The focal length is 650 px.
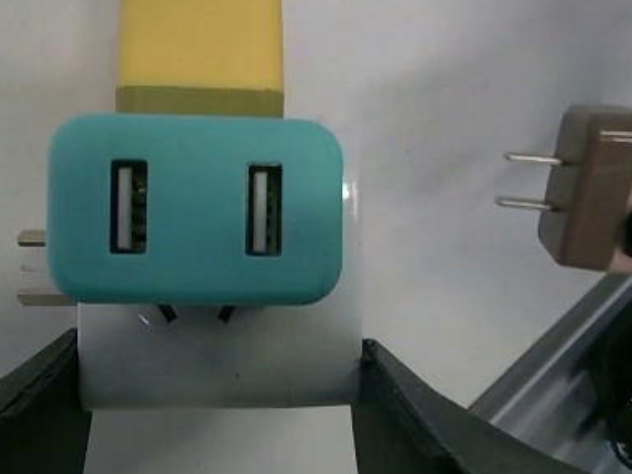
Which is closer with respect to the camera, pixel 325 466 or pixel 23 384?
pixel 23 384

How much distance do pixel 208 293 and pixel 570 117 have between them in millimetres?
127

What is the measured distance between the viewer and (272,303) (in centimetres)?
9.3

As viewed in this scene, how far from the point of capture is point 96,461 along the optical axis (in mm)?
181

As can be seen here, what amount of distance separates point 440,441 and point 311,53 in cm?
18.5

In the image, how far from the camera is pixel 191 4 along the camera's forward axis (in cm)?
15.7

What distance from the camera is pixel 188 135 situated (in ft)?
0.292

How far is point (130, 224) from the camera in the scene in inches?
3.50

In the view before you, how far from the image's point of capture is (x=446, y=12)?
292 mm

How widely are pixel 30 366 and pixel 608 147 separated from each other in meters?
0.142

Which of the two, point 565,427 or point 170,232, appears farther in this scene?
point 565,427

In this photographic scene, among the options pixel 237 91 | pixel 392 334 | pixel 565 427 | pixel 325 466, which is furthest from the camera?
pixel 565 427

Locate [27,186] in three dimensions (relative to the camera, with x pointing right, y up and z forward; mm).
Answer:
(-82, 14, 176)

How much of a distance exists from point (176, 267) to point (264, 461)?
147 mm

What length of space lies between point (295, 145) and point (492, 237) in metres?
0.225

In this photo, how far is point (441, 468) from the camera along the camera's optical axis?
0.267 feet

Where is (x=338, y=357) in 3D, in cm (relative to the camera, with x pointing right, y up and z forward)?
(0.4, -2.5, 13.3)

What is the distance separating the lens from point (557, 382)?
31.9 cm

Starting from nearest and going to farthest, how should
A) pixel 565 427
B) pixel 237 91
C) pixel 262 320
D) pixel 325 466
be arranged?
pixel 262 320 → pixel 237 91 → pixel 325 466 → pixel 565 427

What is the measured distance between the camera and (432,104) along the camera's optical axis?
282mm

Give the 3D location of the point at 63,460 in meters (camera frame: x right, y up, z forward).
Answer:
(-0.046, -0.041, 0.112)

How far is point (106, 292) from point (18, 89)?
115mm

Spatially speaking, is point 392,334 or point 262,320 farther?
point 392,334
